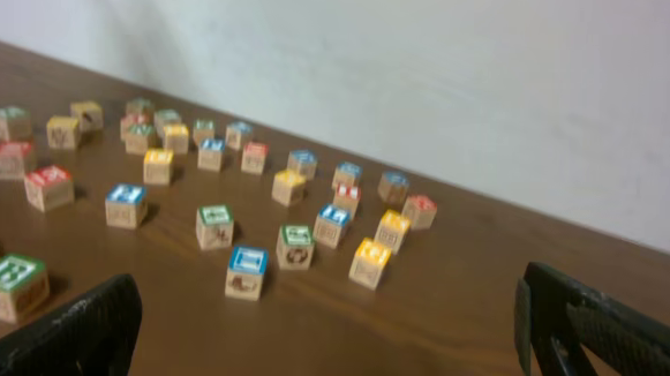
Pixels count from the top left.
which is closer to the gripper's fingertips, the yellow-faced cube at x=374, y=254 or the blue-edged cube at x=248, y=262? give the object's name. the blue-edged cube
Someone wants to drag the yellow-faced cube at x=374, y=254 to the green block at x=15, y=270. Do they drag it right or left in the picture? left
